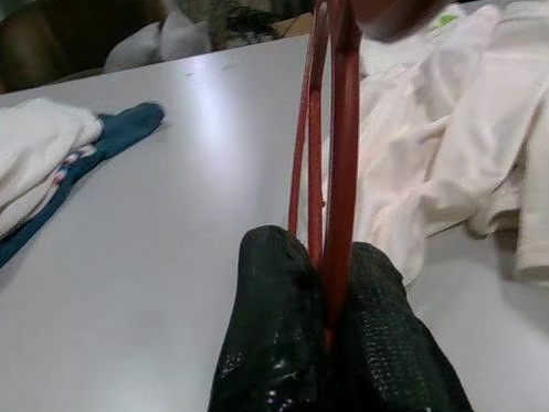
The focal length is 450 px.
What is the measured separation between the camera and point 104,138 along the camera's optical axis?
45.0cm

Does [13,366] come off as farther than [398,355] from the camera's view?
Yes

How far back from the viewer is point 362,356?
6.1cm

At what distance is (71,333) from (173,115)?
0.306 m

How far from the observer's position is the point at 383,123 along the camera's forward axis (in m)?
0.312

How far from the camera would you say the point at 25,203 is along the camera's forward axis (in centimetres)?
33.7

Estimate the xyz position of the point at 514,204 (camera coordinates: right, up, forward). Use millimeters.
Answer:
(128, 0, 237)

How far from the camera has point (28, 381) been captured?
0.222 meters

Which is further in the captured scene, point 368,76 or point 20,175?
point 368,76

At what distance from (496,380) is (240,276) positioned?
0.156 metres

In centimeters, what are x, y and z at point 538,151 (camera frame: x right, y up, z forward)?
(14.2, 2.9, 23.9)

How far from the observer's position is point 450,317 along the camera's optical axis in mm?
211

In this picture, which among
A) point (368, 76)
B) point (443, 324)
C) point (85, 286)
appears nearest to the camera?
point (443, 324)

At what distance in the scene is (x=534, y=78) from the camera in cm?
28.6

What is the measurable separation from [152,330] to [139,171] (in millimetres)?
196

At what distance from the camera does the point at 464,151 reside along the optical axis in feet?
0.883

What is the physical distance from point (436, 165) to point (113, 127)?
33.1cm

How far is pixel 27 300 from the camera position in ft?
0.898

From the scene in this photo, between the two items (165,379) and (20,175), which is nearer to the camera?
(165,379)

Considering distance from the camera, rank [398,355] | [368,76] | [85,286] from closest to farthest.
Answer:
1. [398,355]
2. [85,286]
3. [368,76]

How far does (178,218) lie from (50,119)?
21.2cm

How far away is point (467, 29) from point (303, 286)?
334mm

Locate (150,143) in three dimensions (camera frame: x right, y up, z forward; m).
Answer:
(-0.123, 0.062, 0.446)
